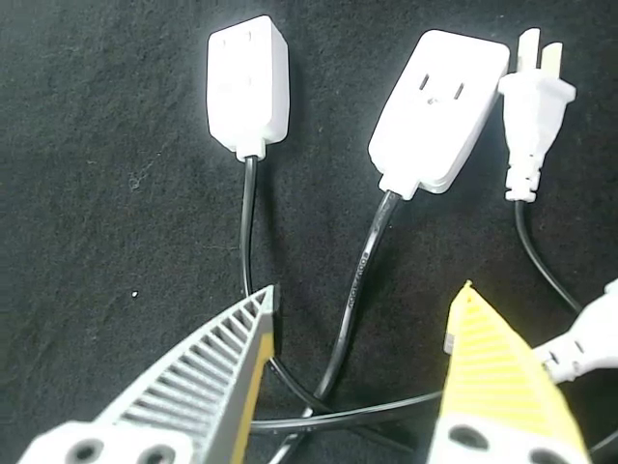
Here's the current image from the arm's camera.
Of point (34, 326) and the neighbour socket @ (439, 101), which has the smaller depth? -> The neighbour socket @ (439, 101).
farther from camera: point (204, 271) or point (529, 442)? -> Point (204, 271).
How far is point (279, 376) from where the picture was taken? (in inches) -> 5.8 in.
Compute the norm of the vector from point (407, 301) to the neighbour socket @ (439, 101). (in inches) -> 2.6 in.
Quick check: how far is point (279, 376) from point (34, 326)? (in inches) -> 4.8 in.
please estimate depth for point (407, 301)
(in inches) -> 5.8 in.
